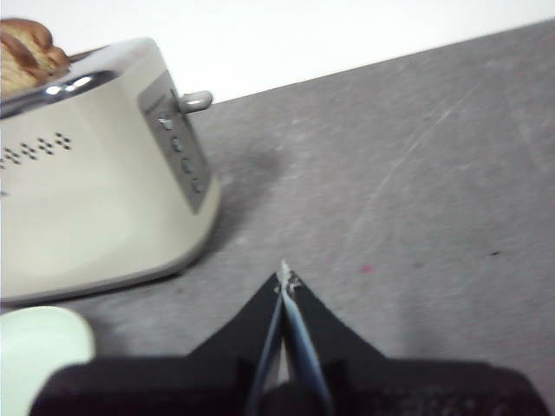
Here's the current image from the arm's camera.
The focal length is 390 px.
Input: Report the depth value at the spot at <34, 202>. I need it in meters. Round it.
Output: 0.29 m
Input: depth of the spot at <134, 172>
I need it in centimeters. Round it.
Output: 29 cm
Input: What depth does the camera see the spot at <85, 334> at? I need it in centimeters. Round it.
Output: 29 cm
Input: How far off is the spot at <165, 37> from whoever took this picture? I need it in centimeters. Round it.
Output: 72 cm
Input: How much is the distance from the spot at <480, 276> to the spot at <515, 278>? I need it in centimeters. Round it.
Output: 2 cm
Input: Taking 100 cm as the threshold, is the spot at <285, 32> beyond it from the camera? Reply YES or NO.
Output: NO
